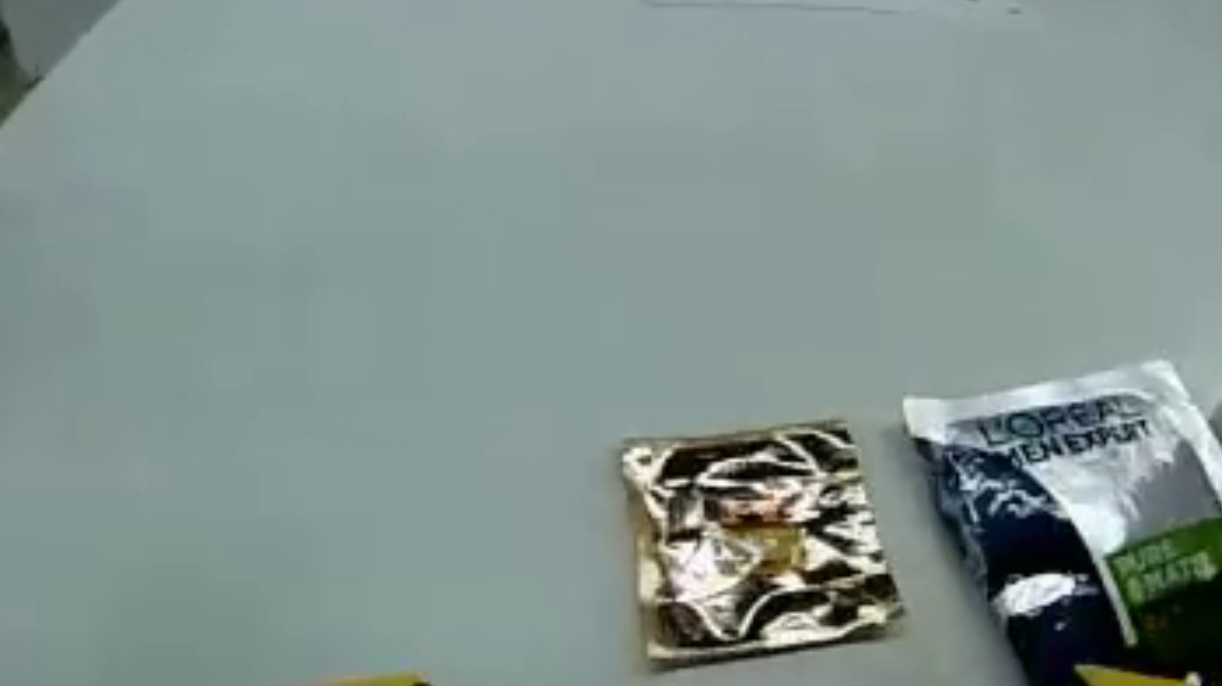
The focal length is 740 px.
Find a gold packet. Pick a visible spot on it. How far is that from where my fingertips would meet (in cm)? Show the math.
Where the fingertips would meet: at (707, 633), depth ≈ 12.4 cm
Gold packet: at (758, 526), depth ≈ 18.8 cm
Forward = object depth − fingertip depth = 18.8 − 12.4 = 6.4 cm
Right of the fingertips ≈ 1.2 cm
Down from the fingertips ≈ -0.4 cm
Total distance = √(forward² + right² + down²) = √(6.4² + 1.2² + (-0.4)²) = 6.5 cm
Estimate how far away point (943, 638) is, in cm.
17.0
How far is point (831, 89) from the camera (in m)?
0.349
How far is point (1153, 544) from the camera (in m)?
0.186
